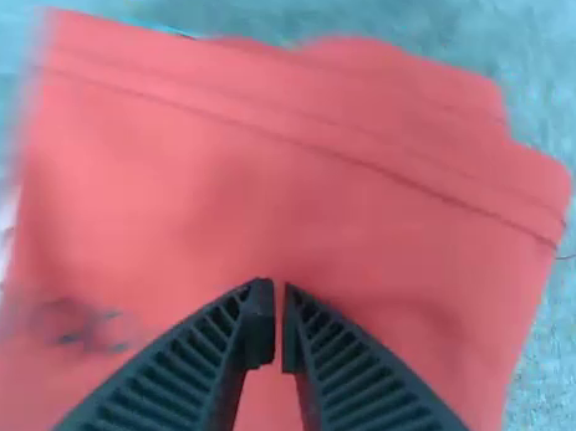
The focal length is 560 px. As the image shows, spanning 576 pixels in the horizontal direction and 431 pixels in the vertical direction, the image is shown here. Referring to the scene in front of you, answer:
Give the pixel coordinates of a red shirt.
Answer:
[278,191]

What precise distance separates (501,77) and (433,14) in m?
0.040

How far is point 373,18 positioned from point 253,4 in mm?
51

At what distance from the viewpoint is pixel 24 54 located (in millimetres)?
231

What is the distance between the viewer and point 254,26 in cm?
23.5

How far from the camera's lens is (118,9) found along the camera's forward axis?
23.3cm

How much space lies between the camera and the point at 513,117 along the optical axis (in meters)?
0.233

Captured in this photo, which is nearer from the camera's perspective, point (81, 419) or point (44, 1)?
point (81, 419)

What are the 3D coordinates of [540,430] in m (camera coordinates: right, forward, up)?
(0.103, 0.226, -0.088)

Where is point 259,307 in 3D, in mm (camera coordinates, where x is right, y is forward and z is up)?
(-6, 125, -20)

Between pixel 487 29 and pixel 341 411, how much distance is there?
197 millimetres

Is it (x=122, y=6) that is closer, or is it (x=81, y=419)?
(x=81, y=419)

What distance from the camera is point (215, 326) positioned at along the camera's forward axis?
117mm

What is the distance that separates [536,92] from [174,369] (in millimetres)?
198

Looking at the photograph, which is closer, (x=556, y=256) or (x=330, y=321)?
(x=330, y=321)

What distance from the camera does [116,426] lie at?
0.086 meters

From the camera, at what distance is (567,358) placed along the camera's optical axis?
22.8cm

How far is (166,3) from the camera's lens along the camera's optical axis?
23.4 centimetres
